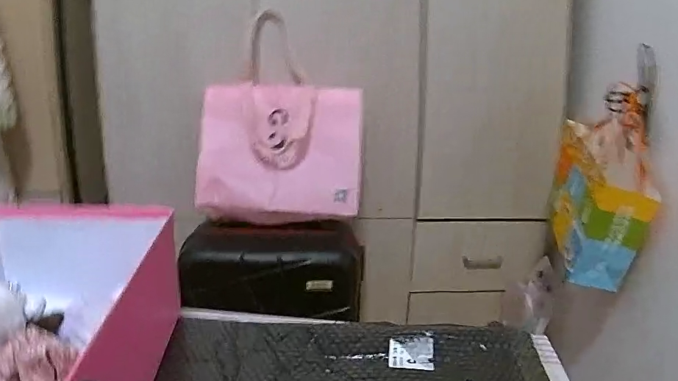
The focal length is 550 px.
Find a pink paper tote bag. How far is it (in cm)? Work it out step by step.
Location: (278, 151)
Edges: (203, 111), (361, 125)
Span in pixels = √((361 - 203)² + (125 - 111)²) = 159 px
Real span ≈ 31.5 cm
Depth = focal length × real span / span in pixels = 550 × 31.5 / 159 = 109.0 cm
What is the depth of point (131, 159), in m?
1.193
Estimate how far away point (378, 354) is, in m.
0.487
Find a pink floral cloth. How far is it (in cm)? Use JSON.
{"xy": [37, 360], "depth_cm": 36.6}
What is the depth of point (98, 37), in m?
1.085
